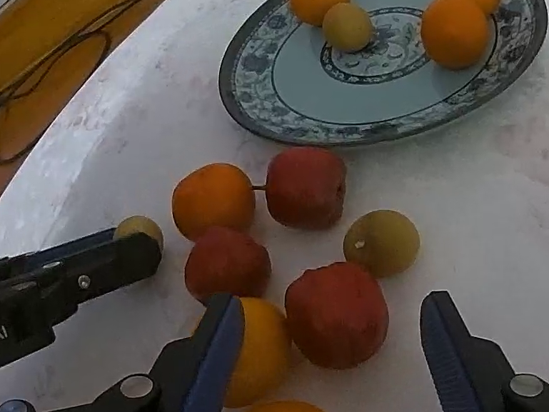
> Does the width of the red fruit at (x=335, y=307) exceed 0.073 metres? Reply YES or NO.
NO
